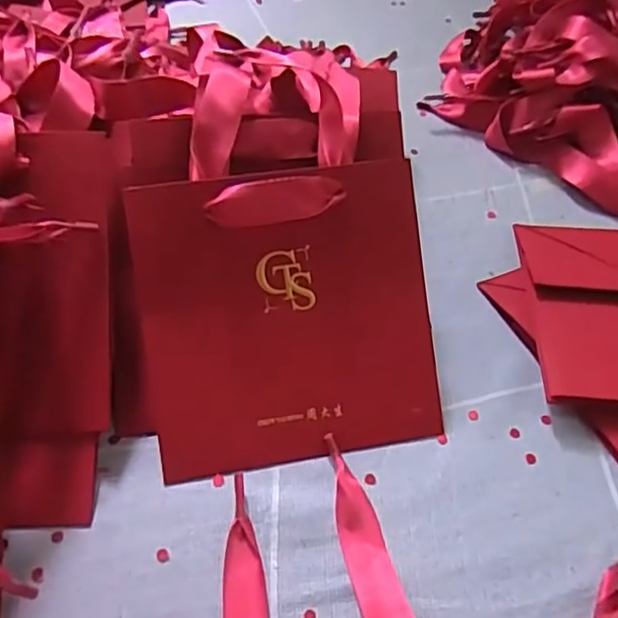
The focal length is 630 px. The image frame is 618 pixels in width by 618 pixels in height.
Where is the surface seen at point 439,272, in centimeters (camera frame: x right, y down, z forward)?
(7.9, -2.2, 38.3)

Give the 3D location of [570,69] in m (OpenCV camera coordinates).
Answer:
(0.182, -0.166, 0.437)

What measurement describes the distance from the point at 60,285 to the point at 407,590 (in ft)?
0.673

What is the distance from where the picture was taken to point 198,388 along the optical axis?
0.963 ft

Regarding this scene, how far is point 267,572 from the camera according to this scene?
0.273 meters

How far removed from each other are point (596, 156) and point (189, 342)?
1.027 feet

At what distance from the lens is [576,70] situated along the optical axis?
0.436 metres

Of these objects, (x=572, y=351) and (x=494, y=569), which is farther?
(x=572, y=351)

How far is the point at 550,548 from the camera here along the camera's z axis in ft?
0.933

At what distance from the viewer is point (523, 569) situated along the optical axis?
278 millimetres

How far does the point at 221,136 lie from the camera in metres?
0.301

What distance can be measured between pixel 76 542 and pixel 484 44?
0.487 meters

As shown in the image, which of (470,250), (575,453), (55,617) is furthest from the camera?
(470,250)

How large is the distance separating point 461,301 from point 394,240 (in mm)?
80

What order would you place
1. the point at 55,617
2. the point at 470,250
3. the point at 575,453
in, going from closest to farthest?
the point at 55,617 < the point at 575,453 < the point at 470,250

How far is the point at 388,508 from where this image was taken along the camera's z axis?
29.2 centimetres

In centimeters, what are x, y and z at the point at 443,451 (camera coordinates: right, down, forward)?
(6.7, 7.1, 31.2)

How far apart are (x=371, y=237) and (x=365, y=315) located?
3.8 cm

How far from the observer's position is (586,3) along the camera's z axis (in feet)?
1.615

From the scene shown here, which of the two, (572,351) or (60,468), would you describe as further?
(572,351)

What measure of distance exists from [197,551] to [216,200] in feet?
0.518

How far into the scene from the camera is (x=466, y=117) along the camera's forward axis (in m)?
0.480

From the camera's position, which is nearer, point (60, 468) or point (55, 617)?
point (55, 617)
